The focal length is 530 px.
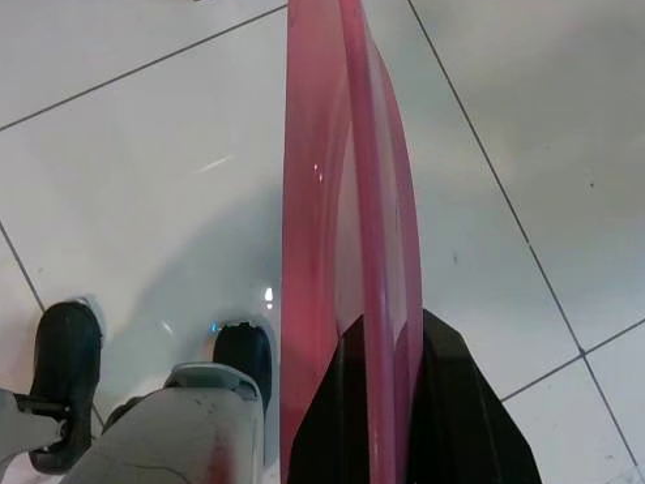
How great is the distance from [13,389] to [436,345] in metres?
0.67

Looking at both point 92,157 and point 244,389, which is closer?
point 244,389

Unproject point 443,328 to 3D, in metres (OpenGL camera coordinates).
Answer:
(0.020, -0.015, -0.088)

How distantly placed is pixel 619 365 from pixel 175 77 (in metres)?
0.67

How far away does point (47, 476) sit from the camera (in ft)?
2.02

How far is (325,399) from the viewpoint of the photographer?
0.245 feet

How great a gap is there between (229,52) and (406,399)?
2.086ft

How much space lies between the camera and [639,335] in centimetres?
66.2

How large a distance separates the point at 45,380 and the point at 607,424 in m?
0.69

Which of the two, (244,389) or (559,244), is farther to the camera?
(559,244)

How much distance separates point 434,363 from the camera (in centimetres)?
8.0

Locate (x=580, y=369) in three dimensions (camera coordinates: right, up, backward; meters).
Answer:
(0.335, -0.166, -0.662)

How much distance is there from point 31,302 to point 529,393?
62.3 centimetres

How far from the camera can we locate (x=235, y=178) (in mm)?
638

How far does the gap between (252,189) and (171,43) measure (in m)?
0.20

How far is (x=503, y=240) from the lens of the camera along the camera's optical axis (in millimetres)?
664

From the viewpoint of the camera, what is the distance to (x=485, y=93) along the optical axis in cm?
66.9

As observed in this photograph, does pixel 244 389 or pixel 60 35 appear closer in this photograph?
pixel 244 389

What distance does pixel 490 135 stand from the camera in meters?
0.67

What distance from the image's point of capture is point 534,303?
2.175ft

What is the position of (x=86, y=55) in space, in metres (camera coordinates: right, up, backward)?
(-0.281, 0.222, -0.634)
